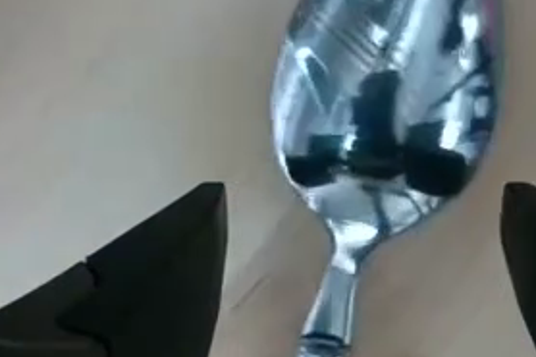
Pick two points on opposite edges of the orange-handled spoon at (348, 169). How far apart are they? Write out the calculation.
Physical size ≈ 3.3 cm
Edges: (280, 166), (470, 177)
Apparent size = √((470 - 280)² + (177 - 166)²) = 190 px
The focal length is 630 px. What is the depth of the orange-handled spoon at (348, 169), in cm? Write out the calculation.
Distance = focal length · physical size / apparent size = 630 · 3.3 / 190 = 10.9 cm
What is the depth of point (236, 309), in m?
0.132
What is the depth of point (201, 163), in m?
0.126
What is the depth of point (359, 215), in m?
0.108
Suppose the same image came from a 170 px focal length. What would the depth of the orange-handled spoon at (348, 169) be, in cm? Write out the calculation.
Distance = focal length · physical size / apparent size = 170 · 3.3 / 190 = 3.0 cm
